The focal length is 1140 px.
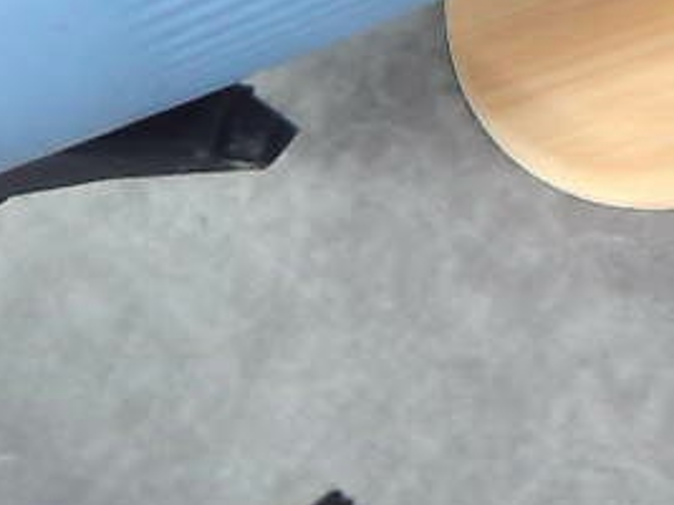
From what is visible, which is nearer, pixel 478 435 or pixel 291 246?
pixel 478 435

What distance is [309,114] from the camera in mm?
368

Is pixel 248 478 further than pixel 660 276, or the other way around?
pixel 248 478

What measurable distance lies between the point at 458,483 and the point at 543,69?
11.3 cm

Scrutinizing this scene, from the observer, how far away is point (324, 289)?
13.52 inches

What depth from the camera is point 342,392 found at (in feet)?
1.078

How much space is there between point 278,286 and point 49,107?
0.605 feet

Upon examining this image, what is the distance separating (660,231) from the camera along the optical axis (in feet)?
0.934

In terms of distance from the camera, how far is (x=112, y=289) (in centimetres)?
39.4

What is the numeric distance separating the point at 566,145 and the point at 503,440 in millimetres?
79

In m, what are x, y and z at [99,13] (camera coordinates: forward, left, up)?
(0.163, 0.031, 0.032)

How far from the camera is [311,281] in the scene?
0.347 meters

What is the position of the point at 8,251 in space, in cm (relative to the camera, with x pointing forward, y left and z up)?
(43.0, 11.3, 0.0)

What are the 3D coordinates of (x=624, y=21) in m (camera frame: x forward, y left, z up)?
(0.293, -0.075, 0.061)

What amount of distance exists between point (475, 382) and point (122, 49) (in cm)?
16.4

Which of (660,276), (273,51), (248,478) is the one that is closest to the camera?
(273,51)

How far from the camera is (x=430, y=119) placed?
1.114 feet

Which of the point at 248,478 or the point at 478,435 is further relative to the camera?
the point at 248,478

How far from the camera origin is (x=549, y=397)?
11.41 inches

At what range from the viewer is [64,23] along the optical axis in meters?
0.164

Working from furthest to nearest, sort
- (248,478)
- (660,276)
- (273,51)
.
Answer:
(248,478) → (660,276) → (273,51)

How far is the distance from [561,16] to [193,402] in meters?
0.160

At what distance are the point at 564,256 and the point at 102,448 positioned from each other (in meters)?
0.164
